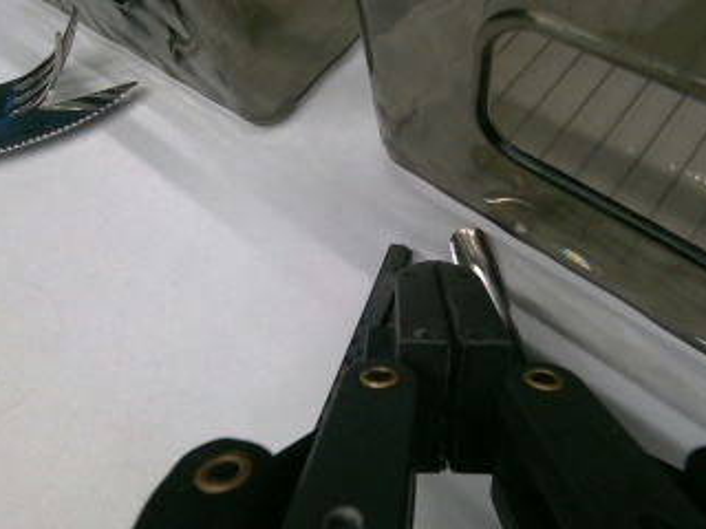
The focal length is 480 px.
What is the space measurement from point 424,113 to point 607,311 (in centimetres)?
6.3

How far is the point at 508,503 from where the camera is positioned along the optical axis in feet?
0.213

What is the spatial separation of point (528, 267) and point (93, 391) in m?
0.115

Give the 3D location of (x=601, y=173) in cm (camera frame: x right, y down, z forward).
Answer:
(6.5, -2.4, 12.1)

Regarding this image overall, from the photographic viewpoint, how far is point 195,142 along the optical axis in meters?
0.155

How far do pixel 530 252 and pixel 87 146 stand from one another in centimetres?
14.5

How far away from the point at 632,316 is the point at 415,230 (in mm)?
57

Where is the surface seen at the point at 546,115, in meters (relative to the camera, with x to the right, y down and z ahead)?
(0.055, -0.042, 0.131)

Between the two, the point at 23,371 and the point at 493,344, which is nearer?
the point at 493,344

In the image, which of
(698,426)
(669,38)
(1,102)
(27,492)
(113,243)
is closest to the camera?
(669,38)

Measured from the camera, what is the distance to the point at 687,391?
0.326 feet

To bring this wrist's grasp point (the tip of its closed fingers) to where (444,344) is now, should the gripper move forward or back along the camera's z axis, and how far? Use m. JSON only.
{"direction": "back", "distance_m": 0.041}

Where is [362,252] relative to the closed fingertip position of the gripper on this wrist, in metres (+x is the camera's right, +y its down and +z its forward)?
(-0.014, -0.010, 0.016)

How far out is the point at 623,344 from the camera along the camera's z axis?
10.6 centimetres

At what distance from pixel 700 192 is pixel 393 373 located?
99 mm

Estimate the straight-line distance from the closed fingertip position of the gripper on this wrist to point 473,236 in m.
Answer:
0.023

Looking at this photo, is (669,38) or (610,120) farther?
(610,120)

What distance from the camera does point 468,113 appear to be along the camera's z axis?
94mm

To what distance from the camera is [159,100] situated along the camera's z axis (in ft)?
0.547

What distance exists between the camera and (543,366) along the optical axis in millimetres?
67

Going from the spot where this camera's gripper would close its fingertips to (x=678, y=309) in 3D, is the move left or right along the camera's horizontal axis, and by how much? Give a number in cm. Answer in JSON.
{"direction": "right", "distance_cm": 5.1}

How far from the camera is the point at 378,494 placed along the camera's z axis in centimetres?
4.8

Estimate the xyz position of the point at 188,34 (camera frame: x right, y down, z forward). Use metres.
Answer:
(-0.043, -0.061, 0.130)

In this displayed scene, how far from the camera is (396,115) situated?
11.5cm

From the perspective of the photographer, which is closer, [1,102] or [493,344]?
[493,344]

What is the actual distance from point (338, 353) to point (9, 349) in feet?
0.305

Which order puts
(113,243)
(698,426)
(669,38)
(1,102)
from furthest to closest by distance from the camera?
(1,102) > (113,243) > (698,426) > (669,38)
